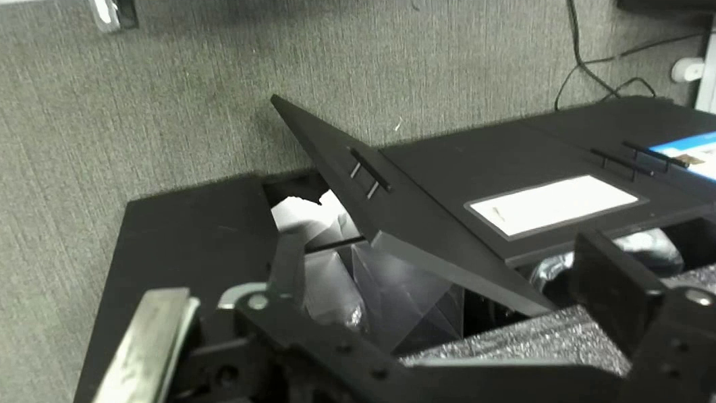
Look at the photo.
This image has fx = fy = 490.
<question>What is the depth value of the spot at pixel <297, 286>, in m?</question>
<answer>about 0.13 meters</answer>
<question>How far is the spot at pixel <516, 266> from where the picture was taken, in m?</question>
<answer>about 0.80 meters</answer>
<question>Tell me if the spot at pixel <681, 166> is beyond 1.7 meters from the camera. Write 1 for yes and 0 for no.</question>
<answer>0</answer>
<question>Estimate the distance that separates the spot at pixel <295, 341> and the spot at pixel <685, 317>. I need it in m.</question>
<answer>about 0.09 meters</answer>
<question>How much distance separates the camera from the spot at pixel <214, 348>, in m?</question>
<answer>about 0.11 meters</answer>
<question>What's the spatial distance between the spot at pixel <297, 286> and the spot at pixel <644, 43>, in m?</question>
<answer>about 1.70 meters</answer>
